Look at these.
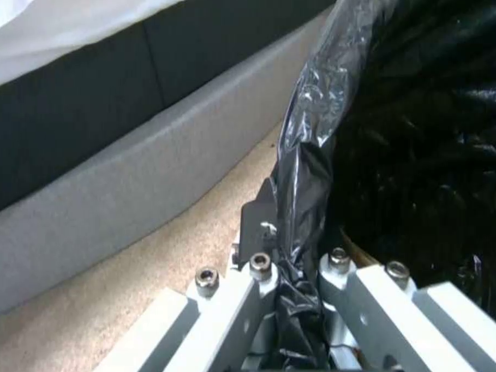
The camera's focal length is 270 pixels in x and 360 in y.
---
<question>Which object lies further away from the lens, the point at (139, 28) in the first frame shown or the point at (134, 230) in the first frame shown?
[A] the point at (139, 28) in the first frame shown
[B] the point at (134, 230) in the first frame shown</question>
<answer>B</answer>
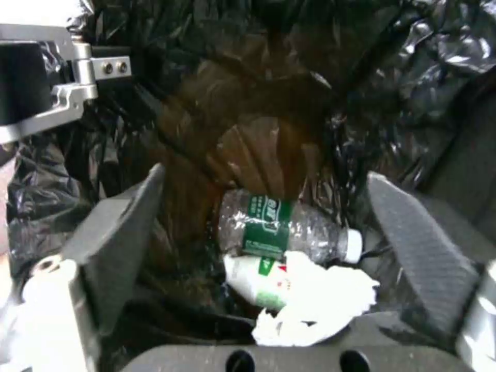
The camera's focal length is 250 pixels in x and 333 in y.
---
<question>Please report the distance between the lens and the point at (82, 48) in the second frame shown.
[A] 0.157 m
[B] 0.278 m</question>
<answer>A</answer>
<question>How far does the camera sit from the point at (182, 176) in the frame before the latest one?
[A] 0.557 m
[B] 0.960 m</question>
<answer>A</answer>
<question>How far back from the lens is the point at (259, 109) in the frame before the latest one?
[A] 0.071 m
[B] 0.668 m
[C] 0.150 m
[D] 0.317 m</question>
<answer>B</answer>
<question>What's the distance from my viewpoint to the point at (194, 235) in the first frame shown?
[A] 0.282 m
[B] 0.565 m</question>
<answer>B</answer>
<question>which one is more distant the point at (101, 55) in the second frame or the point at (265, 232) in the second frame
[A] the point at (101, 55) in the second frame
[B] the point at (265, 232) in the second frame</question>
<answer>B</answer>
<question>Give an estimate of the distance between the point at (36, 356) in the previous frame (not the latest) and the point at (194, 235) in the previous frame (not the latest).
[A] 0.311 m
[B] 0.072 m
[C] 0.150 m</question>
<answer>A</answer>
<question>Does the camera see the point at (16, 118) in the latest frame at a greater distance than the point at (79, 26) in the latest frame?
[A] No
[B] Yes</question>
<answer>A</answer>
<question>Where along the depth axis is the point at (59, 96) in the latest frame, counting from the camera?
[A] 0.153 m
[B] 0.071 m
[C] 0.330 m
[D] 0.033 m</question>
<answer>A</answer>
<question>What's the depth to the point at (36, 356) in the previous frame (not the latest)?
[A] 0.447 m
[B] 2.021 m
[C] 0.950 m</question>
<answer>A</answer>
